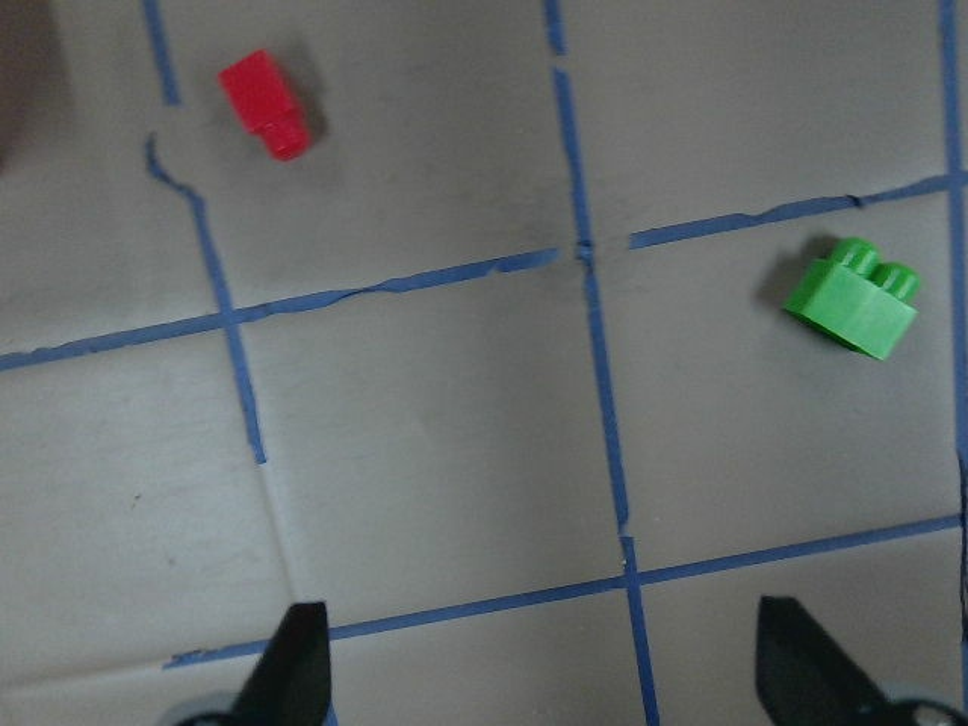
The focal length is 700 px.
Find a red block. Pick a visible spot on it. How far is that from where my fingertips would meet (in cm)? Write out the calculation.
Where the fingertips would meet: pixel (538, 616), depth ≈ 16.0 cm
Red block: pixel (266, 106), depth ≈ 40.5 cm
Forward = object depth - fingertip depth = 40.5 - 16.0 = 24.5 cm
Right of the fingertips ≈ -13.9 cm
Down from the fingertips ≈ -20.6 cm
Total distance = √(forward² + right² + down²) = √(24.5² + (-13.9)² + (-20.6)²) = 34.9 cm
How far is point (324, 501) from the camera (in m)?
0.493
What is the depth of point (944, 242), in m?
0.455
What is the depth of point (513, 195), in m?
0.448
